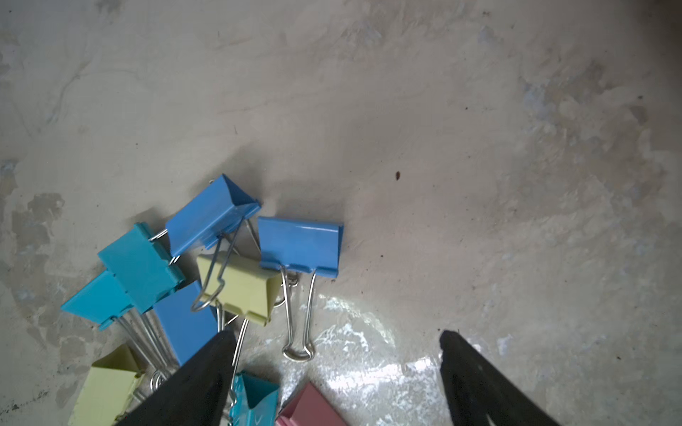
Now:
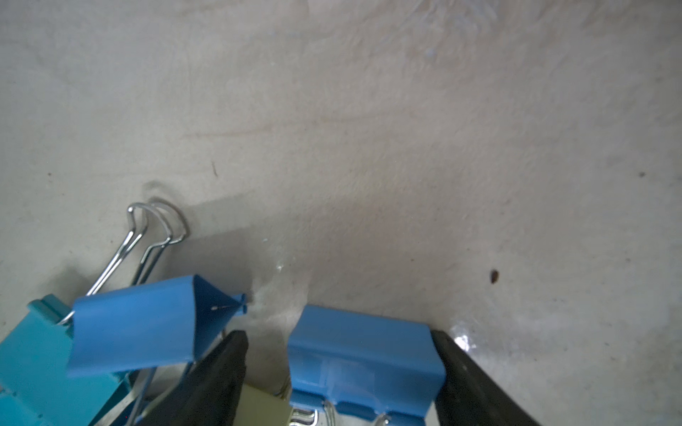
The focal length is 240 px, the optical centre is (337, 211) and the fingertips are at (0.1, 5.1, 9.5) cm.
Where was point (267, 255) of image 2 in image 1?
[267, 178]
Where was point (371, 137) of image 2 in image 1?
[322, 103]
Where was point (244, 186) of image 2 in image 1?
[252, 138]
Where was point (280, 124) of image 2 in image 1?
[273, 101]
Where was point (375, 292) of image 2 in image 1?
[331, 194]
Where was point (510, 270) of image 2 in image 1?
[406, 170]
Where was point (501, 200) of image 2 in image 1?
[395, 130]
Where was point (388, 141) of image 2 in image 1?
[332, 104]
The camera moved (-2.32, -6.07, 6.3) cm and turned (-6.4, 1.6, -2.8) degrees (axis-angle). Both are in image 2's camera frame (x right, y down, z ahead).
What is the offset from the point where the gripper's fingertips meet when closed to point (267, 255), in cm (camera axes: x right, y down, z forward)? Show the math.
Match in image 1: (267, 178)
Lens distortion: small
Without the rotation = (267, 178) rotated by (6.4, -1.6, 2.8) degrees = (260, 146)
Shift in y = 146 - 255 = -109 px
Pixels from centre = 146 - 211 = -65 px
Depth = (focal length × move down - pixels from centre × move ahead) / shift = (240 × (-6.07) - (-65) × 6.3) / (-109) = (-1456.8 - (-409.5)) / (-109) = -1047.3 / (-109) = 9.6 cm
Right of the camera ≈ -2.8 cm
Down from the camera ≈ 1.6 cm
Offset = (right, down, depth) - fingertips = (-2.8, 1.6, 9.6) - (0.1, 5.1, 9.5) = (-2.9, -3.5, 0.1) cm
Between the fingers? no
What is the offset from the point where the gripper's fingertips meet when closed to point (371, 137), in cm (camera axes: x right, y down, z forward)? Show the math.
Match in image 1: (322, 103)
Lens distortion: small, but non-square pixels can throw off triangulation
Depth ≈ 9.0 cm
Right of the camera ≈ 1.3 cm
Down from the camera ≈ -2.6 cm
Offset = (right, down, depth) - fingertips = (1.3, -2.6, 9.0) - (0.1, 5.1, 9.5) = (1.2, -7.7, -0.5) cm
Between the fingers? no
